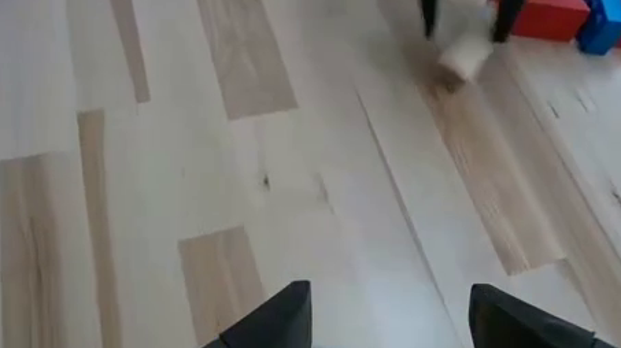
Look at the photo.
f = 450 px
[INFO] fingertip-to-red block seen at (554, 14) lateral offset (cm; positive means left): -14.1
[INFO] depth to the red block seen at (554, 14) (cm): 33.7
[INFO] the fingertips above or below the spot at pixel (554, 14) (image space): below
